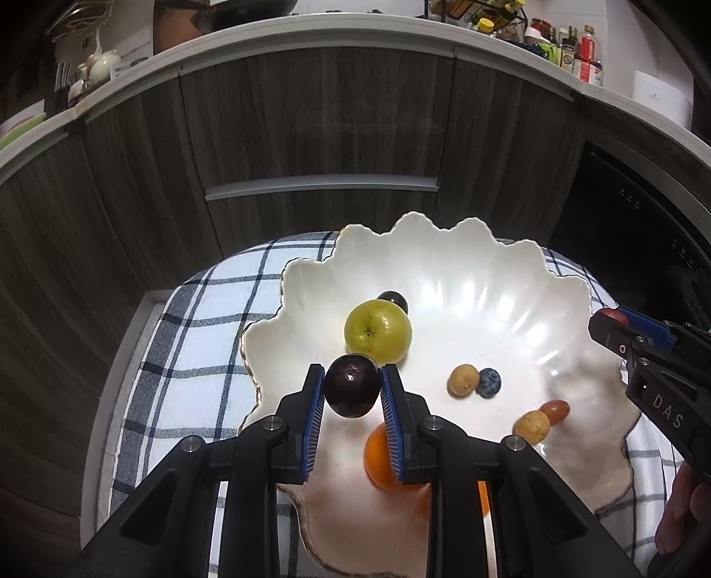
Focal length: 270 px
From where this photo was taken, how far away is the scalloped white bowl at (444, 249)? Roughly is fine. The scalloped white bowl at (444, 249) sits about 240 mm away.
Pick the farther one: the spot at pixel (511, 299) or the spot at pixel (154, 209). It would be the spot at pixel (154, 209).
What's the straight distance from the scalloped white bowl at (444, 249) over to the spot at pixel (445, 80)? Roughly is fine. It comes to 460 mm.
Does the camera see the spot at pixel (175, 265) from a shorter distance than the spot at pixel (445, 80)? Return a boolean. False
